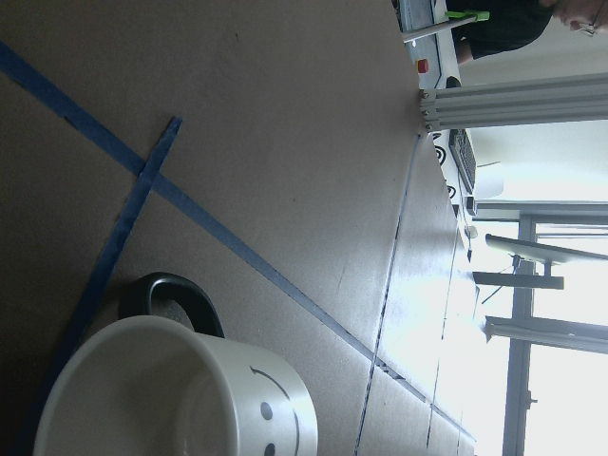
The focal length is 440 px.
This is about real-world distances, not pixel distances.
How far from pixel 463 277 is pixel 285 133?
2.920ft

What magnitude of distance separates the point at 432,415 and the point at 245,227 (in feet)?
2.34

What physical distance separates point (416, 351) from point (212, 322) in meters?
0.55

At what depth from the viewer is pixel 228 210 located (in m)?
0.28

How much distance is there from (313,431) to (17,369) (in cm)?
12.3

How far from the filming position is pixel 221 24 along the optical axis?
271mm

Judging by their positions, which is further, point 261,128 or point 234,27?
point 261,128

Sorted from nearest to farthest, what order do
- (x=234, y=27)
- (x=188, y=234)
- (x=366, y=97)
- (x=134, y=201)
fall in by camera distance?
(x=134, y=201) < (x=188, y=234) < (x=234, y=27) < (x=366, y=97)

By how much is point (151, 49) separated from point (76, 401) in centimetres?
16.7

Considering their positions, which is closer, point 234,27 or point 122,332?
point 122,332

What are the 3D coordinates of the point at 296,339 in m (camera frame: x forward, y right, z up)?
(0.369, -0.006, -0.091)

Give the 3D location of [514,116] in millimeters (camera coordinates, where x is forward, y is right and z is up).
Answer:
(610, 290, 158)

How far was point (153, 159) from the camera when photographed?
0.745 ft

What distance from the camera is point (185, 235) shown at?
0.25 metres

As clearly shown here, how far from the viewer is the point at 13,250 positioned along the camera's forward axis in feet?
0.55

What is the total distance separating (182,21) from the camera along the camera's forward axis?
0.24 metres

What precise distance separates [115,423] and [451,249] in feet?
2.88

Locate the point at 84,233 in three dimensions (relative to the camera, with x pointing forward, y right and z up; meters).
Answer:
(0.195, -0.097, -0.001)

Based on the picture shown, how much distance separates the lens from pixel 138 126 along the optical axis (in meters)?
0.22

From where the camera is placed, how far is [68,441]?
6.68 inches

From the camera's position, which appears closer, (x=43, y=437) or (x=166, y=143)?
(x=43, y=437)

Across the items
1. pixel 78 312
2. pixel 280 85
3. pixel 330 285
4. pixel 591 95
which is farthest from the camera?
pixel 591 95

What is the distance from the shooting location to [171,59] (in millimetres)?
235
